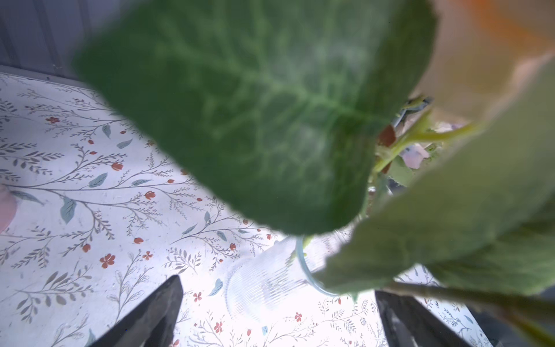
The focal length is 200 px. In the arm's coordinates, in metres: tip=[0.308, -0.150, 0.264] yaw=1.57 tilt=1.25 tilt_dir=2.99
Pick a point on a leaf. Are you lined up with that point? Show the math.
Leaf: pixel (101, 177)
Where the gripper would land if it went straight down: (194, 339)
Gap right in the image ≈ -0.199 m
Gap up in the image ≈ 0.188 m
Image right, in the arm's axes = (cos(yaw), sin(yaw)) = (cos(1.57), sin(1.57)) = (0.001, 1.000)
Image up, in the arm's axes = (-sin(yaw), cos(yaw)) = (-1.000, 0.001)
Move = gap right · image right + gap up · image up = -0.199 · (0.001, 1.000) + 0.188 · (-1.000, 0.001) = (-0.188, -0.199) m
New position = tip + move = (0.308, -0.150) + (-0.188, -0.199) = (0.120, -0.349) m
Length of the move = √((-0.188)² + (-0.199)²) = 0.274 m
Lined up (within 0.02 m)? 0.274 ≥ 0.02, so no
